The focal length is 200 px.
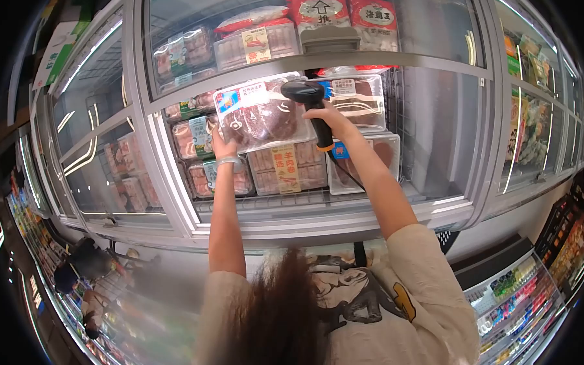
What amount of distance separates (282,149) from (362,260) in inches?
15.29

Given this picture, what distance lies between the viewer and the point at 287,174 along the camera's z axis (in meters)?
0.63

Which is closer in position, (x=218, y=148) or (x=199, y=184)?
(x=218, y=148)

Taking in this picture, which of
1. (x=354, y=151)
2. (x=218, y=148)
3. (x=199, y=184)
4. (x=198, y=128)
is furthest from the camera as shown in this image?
(x=199, y=184)

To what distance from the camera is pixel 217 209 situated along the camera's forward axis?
1.192ft

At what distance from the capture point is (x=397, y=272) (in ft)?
0.81

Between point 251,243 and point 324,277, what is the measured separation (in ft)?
0.65

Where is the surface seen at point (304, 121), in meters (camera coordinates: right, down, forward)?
(0.030, -0.149, 0.477)

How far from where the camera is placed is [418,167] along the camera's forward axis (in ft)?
1.77

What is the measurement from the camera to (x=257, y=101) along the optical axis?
472 millimetres

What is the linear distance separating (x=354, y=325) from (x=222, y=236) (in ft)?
0.86

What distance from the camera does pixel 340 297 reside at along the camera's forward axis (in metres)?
0.25

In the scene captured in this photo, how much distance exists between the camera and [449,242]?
33.74 inches

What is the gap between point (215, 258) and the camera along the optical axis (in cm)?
32.0

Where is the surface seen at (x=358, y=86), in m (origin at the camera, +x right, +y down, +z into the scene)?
(0.194, -0.280, 0.509)

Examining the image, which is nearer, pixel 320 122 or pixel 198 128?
pixel 320 122

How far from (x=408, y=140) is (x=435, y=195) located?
8.42 inches

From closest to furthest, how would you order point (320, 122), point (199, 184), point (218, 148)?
point (320, 122), point (218, 148), point (199, 184)

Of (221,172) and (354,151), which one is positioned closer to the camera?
(354,151)

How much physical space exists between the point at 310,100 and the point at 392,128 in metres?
0.47

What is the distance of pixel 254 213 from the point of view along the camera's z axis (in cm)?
62.6

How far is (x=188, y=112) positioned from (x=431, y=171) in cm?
76.6

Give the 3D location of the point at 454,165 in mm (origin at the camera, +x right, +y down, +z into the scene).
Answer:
(398, -40, 366)
